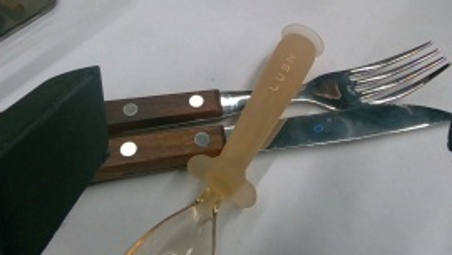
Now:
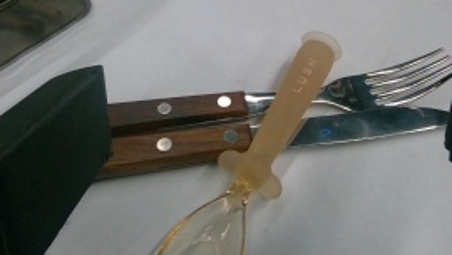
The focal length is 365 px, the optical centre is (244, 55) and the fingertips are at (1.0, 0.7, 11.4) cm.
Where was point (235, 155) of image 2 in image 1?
[205, 159]
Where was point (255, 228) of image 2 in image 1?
[226, 241]
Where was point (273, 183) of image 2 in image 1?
[247, 190]
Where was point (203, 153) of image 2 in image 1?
[171, 158]
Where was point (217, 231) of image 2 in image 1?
[184, 244]
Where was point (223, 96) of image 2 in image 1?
[195, 95]
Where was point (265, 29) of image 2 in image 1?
[244, 22]
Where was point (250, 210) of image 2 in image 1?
[221, 220]
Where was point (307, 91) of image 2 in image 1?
[285, 89]
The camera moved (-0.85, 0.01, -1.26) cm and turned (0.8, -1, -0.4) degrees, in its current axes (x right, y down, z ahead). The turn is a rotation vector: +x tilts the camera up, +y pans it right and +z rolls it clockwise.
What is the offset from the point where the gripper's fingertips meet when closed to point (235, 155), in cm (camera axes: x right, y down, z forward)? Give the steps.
Same point in image 1: (205, 159)
Lens distortion: small
With the camera's turn undone = (205, 159) rotated by (-0.8, 1, 0.4) degrees = (211, 164)
Parallax in x = 211 − 235 = -24 px
Pixels from centre = 211 − 244 = -33 px
Depth = (focal length × move right − pixels from centre × move ahead) / parallax = (365 × (-0.85) − (-33) × (-1.26)) / (-24) = (-310.25 − 41.58) / (-24) = -351.83 / (-24) = 14.7 cm
Right of the camera = (x − centre x) × depth / focal length = (235 − 244) × 14.7 / 365 = -0.4 cm
Down from the camera = (y − centre y) × depth / focal length = (155 − 55) × 14.7 / 365 = 4.0 cm
From the fingertips = (right, down, depth) − fingertips = (-0.4, 4.0, 14.7) − (1.0, 0.7, 11.4) = (-1.4, 3.3, 3.3) cm
Between the fingers? no
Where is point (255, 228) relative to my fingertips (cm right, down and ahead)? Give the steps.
Same point in image 1: (226, 241)
Lens distortion: small
With the camera's turn undone = (226, 241) rotated by (-0.8, 1, 0.4) degrees = (231, 247)
Parallax in x = 231 − 255 = -24 px
Pixels from centre = 231 − 244 = -13 px
Depth = (focal length × move right − pixels from centre × move ahead) / parallax = (365 × (-0.85) − (-13) × (-1.26)) / (-24) = (-310.25 − 16.38) / (-24) = -326.63 / (-24) = 13.6 cm
Right of the camera = (x − centre x) × depth / focal length = (255 − 244) × 13.6 / 365 = 0.4 cm
Down from the camera = (y − centre y) × depth / focal length = (228 − 55) × 13.6 / 365 = 6.4 cm
From the fingertips = (right, down, depth) − fingertips = (0.4, 6.4, 13.6) − (1.0, 0.7, 11.4) = (-0.6, 5.7, 2.2) cm
Between the fingers? no
